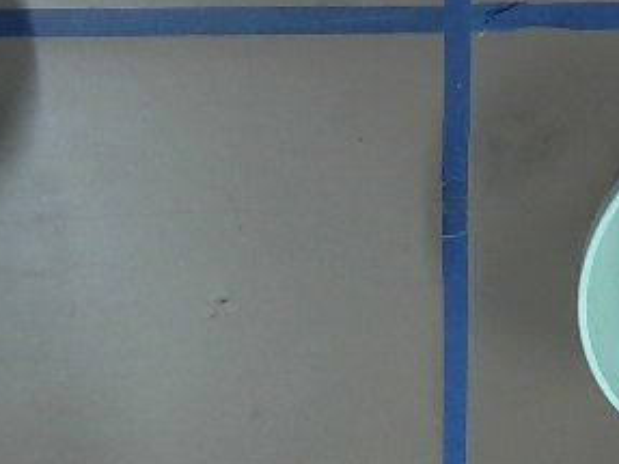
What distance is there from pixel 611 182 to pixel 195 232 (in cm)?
16.6

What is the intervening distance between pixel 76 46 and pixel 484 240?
0.558 feet

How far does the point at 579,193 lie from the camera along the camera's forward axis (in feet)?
1.280

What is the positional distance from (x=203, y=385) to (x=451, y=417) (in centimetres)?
10.5

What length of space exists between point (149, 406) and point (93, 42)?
0.150 metres

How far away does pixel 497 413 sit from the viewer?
0.422 meters

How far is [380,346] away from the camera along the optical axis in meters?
0.415

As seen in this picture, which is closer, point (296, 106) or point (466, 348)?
point (296, 106)

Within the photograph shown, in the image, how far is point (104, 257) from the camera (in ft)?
1.348

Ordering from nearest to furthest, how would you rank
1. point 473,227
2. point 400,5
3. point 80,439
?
point 400,5, point 473,227, point 80,439

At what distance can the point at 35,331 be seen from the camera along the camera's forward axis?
42.3 cm

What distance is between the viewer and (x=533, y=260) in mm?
400

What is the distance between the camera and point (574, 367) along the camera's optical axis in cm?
41.4

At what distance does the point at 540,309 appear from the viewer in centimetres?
40.6

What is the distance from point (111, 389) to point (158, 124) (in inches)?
4.50

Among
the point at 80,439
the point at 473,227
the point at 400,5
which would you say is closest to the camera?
the point at 400,5

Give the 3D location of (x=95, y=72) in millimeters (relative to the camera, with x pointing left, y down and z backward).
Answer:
(78, -59, -389)

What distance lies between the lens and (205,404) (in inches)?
16.85

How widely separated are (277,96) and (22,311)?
0.445 ft

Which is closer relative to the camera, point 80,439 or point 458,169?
point 458,169

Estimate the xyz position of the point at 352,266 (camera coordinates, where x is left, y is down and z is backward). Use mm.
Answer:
(-17, 14, -405)

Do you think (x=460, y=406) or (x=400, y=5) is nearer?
(x=400, y=5)

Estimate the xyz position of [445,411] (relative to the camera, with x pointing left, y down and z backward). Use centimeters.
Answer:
(-5.8, 7.6, -42.3)
